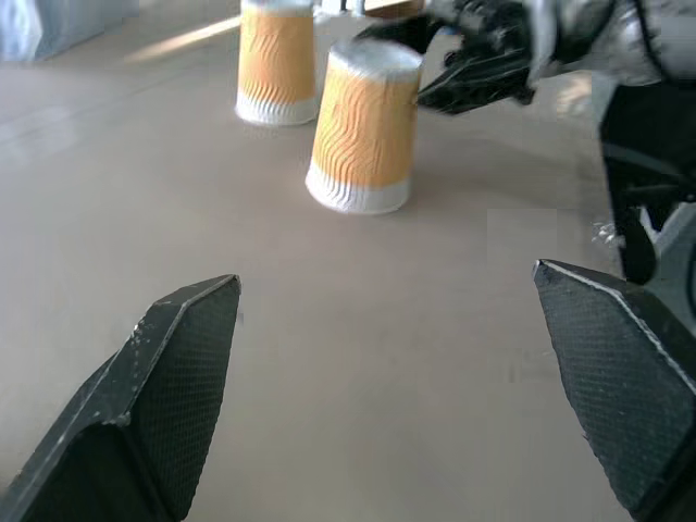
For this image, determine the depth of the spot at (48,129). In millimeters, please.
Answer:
320 millimeters.
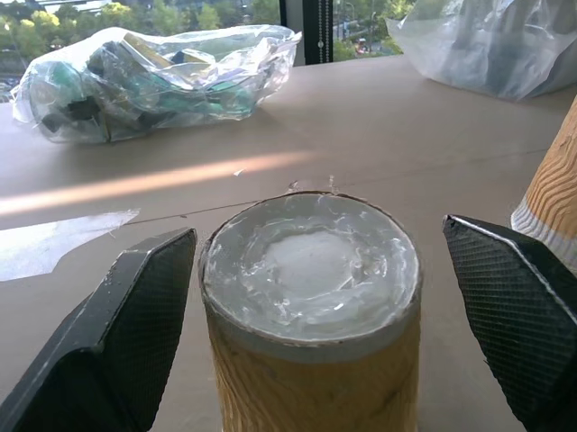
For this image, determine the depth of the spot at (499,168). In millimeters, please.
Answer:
290 millimeters.
